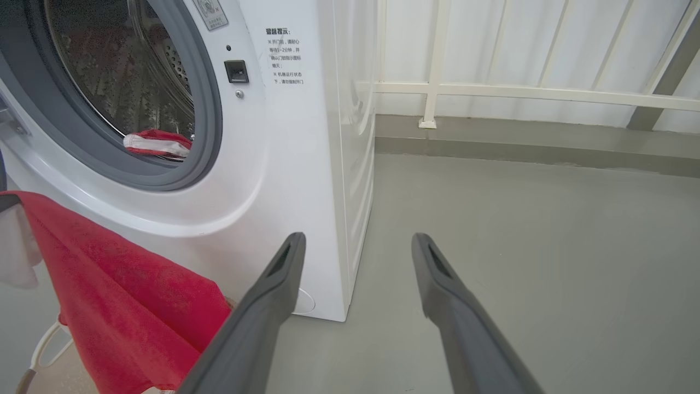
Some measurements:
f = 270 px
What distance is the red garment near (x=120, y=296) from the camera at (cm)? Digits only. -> 30.4
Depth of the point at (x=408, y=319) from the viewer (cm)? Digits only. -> 57.7
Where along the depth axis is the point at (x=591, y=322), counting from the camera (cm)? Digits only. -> 54.9
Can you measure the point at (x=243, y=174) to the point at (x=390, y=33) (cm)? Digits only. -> 102.1
